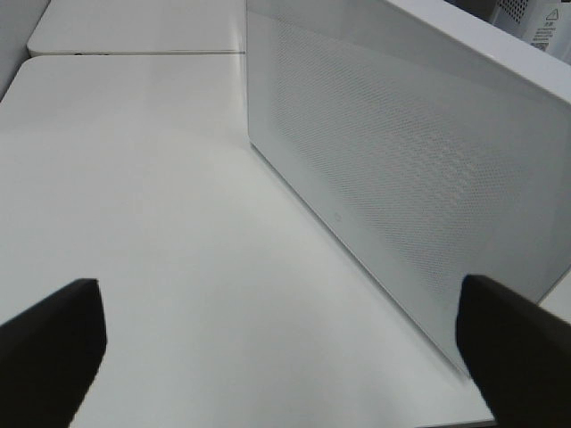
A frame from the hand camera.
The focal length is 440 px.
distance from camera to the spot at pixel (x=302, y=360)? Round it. It's about 0.36 meters away.
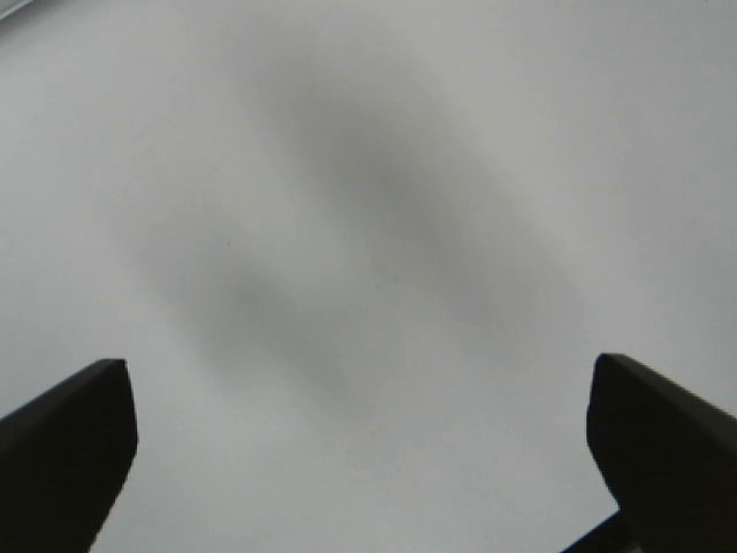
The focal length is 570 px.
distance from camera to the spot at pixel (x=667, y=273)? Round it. It's about 0.25 meters away.
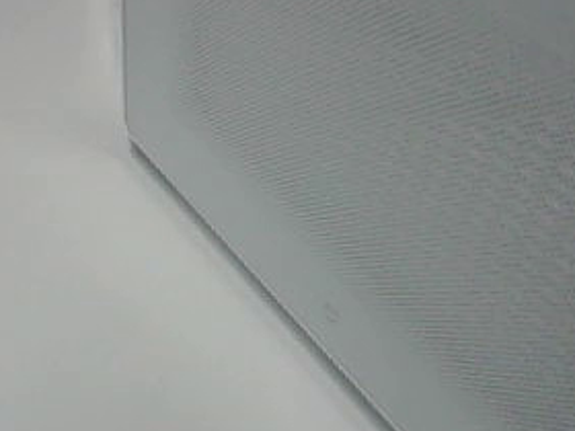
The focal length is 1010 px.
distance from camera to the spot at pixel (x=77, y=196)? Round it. It's about 0.51 meters away.
